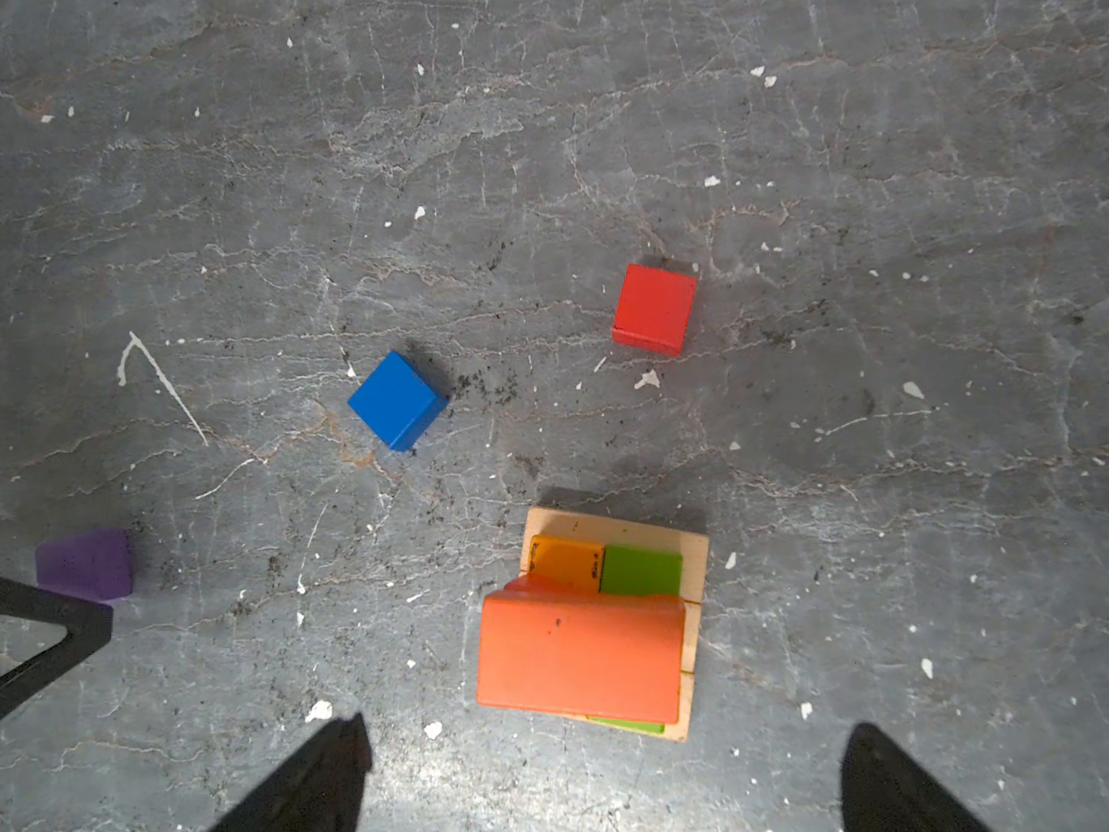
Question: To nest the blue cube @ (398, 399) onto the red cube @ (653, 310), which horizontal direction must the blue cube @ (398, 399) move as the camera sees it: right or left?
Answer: right

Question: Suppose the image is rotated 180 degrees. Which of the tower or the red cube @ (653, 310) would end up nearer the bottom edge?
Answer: the red cube

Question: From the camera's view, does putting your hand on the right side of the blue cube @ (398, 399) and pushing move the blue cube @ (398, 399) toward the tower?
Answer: no

